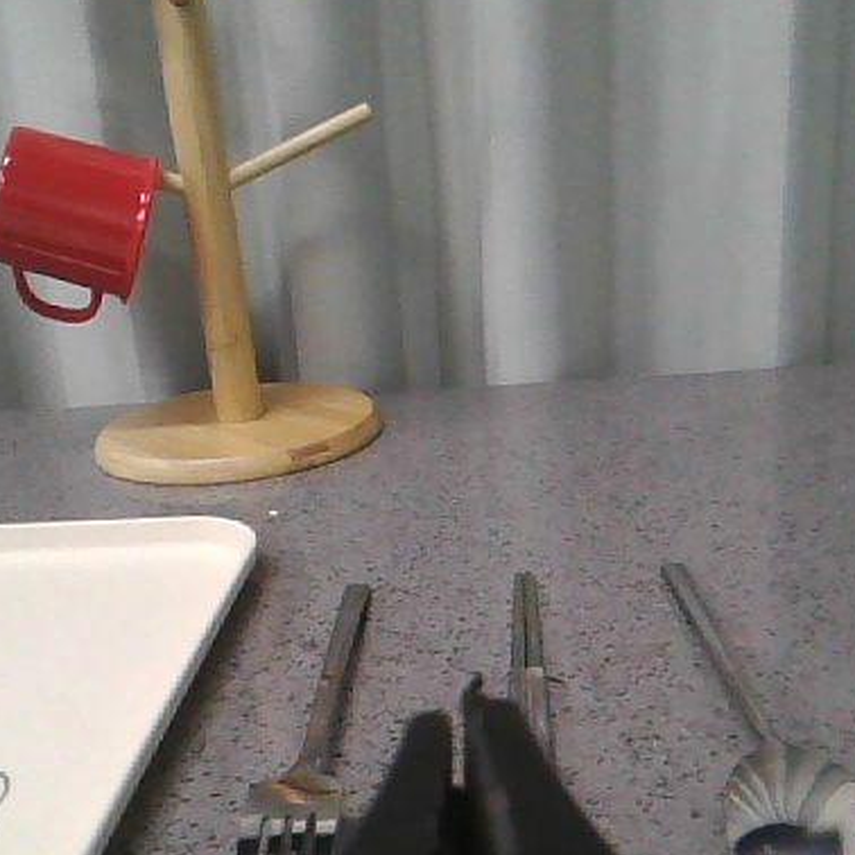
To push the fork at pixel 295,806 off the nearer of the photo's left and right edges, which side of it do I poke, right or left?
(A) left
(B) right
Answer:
B
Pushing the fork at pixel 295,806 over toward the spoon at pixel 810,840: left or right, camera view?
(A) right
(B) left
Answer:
A
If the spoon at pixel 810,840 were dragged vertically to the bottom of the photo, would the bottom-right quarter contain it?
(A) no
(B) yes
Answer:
B
